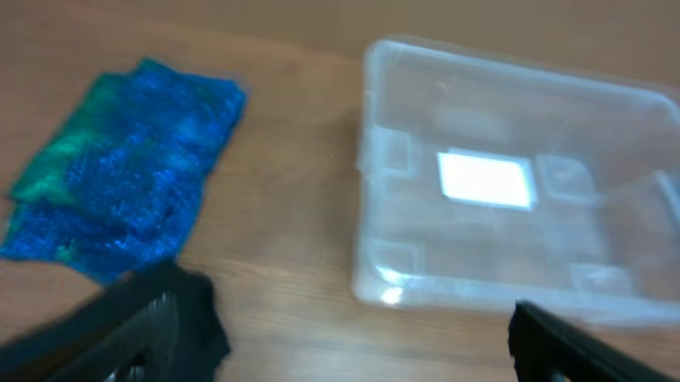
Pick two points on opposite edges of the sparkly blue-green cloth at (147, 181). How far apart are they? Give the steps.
Actual span ≈ 16.4 cm
Edge pixels: (52, 141), (199, 204)
Apparent span = √((199 − 52)² + (204 − 141)²) = 160 px
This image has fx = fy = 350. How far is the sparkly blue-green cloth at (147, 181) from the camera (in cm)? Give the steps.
Distance from the camera = focal length × actual span / apparent span = 350 × 16.4 / 160 = 35.9 cm
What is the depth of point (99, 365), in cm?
6.7
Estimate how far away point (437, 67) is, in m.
0.39
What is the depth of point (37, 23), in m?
0.50
